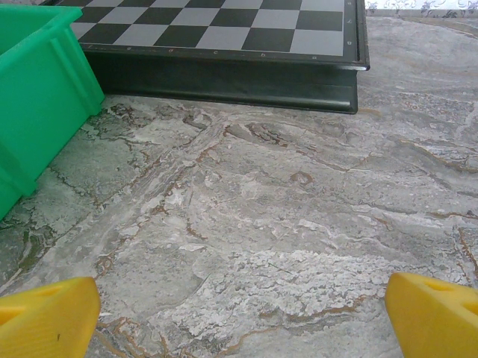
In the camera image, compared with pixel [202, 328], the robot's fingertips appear higher.
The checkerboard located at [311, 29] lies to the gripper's right.
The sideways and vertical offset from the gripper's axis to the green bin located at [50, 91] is 13.6 centimeters left and 4.1 centimeters up.
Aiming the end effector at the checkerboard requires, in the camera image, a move up.
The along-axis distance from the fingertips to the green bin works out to 14.5 centimeters.
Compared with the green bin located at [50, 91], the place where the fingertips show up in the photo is lower.
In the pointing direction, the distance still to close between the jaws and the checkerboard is 21.3 centimeters.
